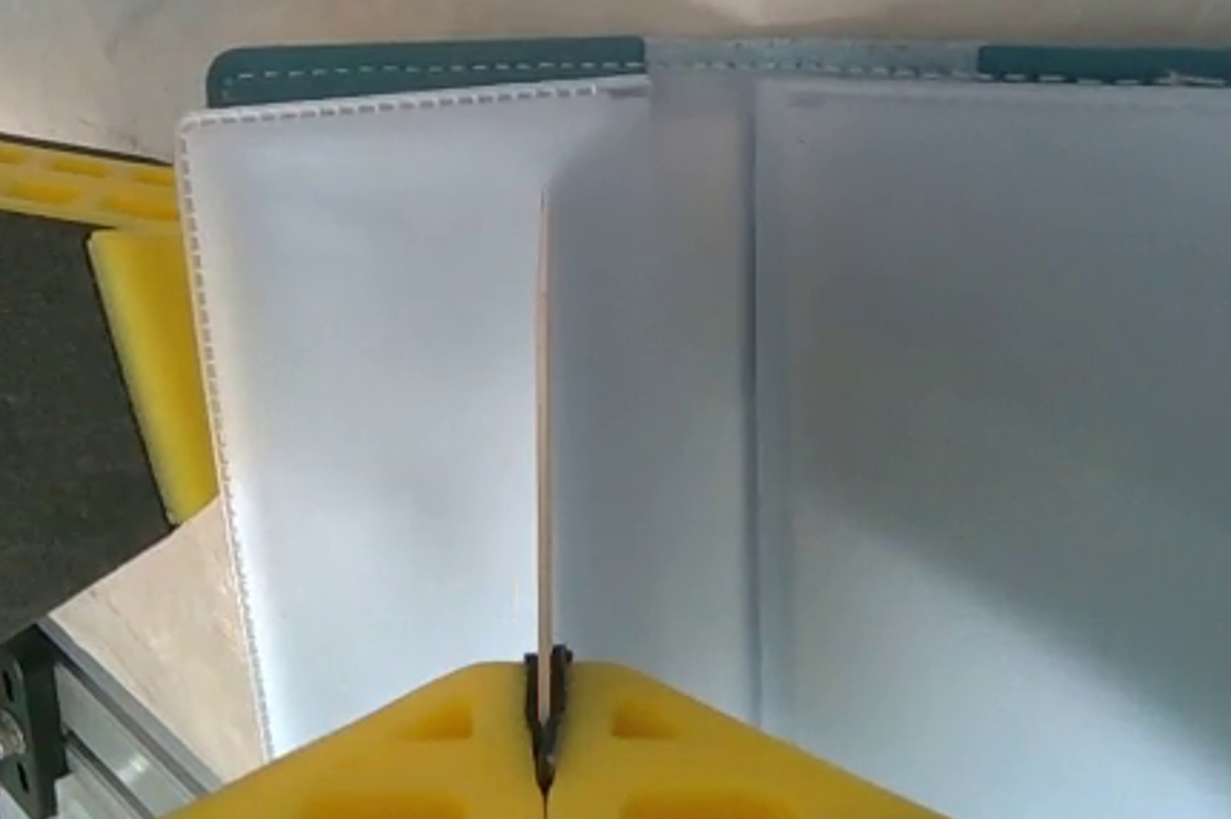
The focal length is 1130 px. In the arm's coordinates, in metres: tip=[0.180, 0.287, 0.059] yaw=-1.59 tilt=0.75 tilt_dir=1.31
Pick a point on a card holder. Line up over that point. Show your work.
Card holder: pixel (1057, 531)
Where the gripper would land: (805, 538)
Offset right in the image ≈ 0.025 m
Offset up in the image ≈ 0.009 m
Image right, in the arm's axes = (cos(yaw), sin(yaw)) = (cos(-1.59), sin(-1.59)) = (-0.019, -1.000)
Image up, in the arm's axes = (-sin(yaw), cos(yaw)) = (1.000, -0.019)
Move = offset right × image right + offset up × image up = 0.025 × (-0.019, -1.000) + 0.009 × (1.000, -0.019) = (0.009, -0.025) m
New position = tip + move = (0.180, 0.287) + (0.009, -0.025) = (0.189, 0.262) m
Distance to move = √(0.009² + (-0.025)²) = 0.027 m
Lined up already (within 0.02 m)? 0.027 ≥ 0.02, so no
